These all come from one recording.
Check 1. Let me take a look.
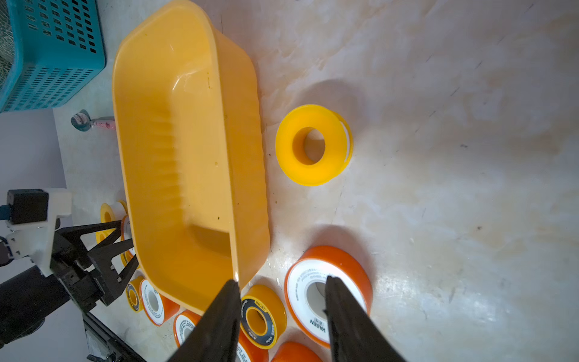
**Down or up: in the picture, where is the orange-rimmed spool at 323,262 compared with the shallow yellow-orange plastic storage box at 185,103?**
down

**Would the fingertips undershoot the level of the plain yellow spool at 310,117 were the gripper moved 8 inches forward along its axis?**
No.

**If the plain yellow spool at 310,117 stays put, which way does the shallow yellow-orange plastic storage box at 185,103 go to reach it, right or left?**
right

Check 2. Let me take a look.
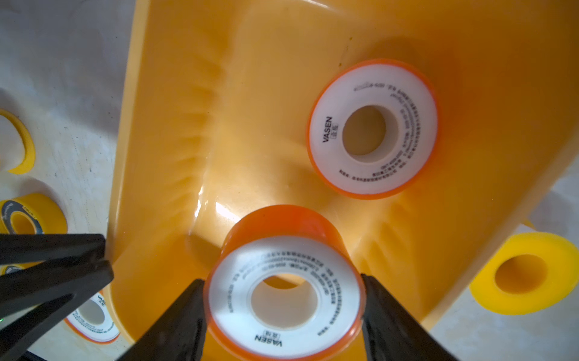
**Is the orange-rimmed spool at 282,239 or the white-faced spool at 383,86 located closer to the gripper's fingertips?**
orange-rimmed spool

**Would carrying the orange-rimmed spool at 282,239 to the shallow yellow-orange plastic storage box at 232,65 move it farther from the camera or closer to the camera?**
farther

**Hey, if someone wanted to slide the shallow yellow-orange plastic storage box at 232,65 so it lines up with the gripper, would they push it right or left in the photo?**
right

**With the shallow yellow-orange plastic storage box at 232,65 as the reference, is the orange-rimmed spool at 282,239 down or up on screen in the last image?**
down

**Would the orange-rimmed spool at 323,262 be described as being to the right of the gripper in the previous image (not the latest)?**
Yes.

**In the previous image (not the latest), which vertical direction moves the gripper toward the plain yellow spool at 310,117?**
up

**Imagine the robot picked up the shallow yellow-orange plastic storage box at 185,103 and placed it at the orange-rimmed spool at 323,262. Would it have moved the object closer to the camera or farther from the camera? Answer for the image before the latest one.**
closer

